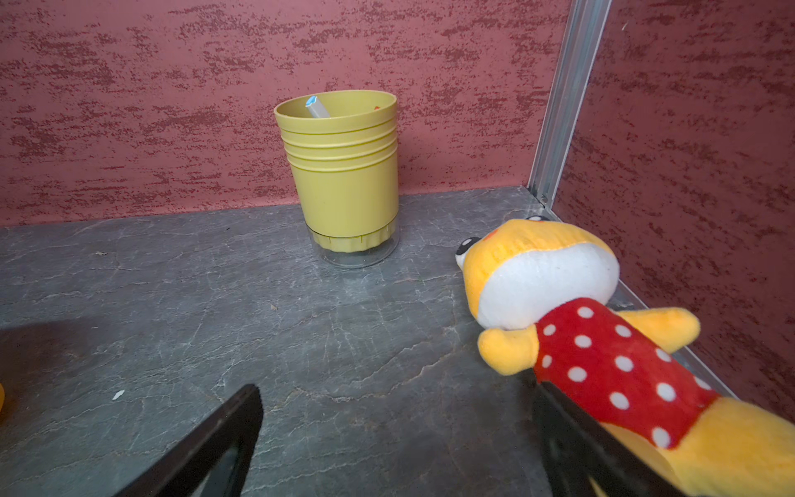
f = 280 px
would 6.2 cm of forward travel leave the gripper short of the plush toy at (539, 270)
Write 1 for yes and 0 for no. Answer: 1
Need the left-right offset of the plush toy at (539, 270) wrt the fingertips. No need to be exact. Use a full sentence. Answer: The side-to-side move that centers the gripper on the plush toy at (539, 270) is 10 cm right.
